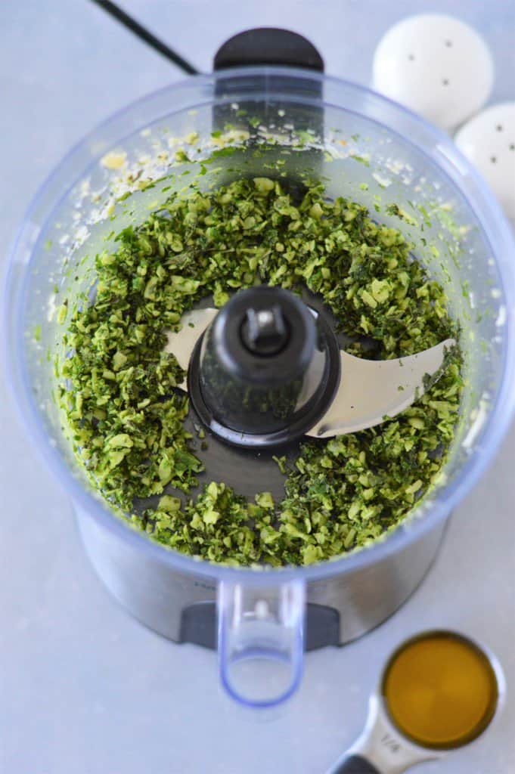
The estimated width of the black plastic hub is 5.3 cm.
Measured from the camera, the metal chopping blade is 56.8 cm away.
The physical width of the green herb mixture comes out to 15.4 cm.
Width-wise, the white ceramic salt shaker at (x=435, y=67) comes in at 5.4 cm.
The food processor base is at a depth of 57.8 cm.
